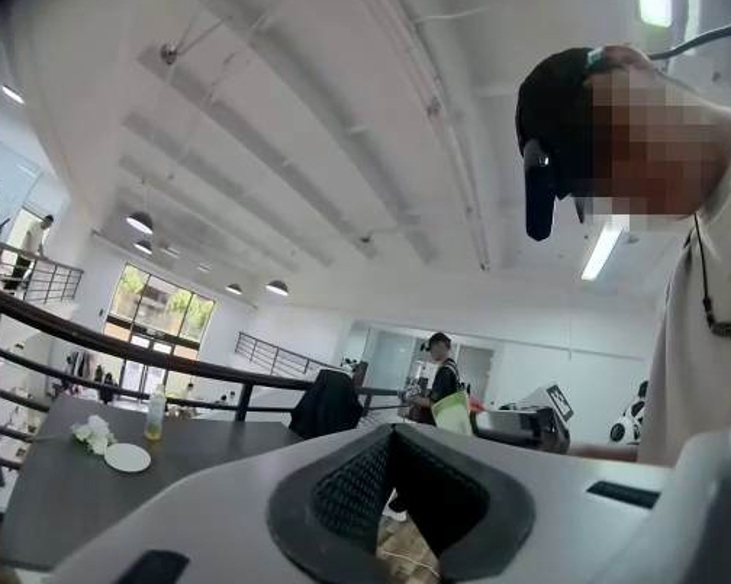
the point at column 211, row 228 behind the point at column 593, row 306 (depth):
2.82 m
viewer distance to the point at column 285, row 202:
4.09 m
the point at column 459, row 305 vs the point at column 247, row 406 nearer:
The point at column 247, row 406
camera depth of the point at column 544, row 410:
0.18 m
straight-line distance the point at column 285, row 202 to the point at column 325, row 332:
3.10 m
